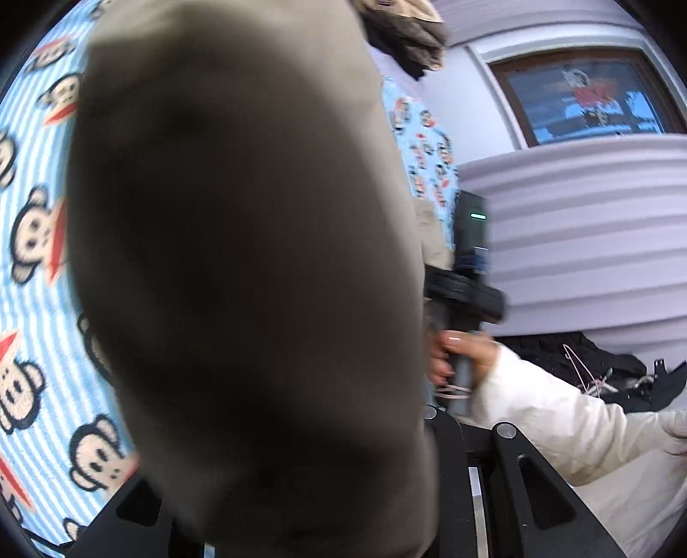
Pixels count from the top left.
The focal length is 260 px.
### Which object has the greater depth, the spot at (417, 182) or the spot at (494, 124)?
the spot at (494, 124)

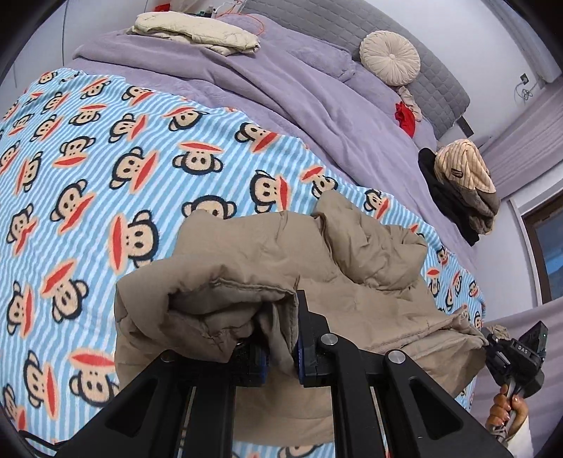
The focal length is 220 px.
### Which object has the greater depth, the spot at (338, 168) or the spot at (289, 233)?
the spot at (338, 168)

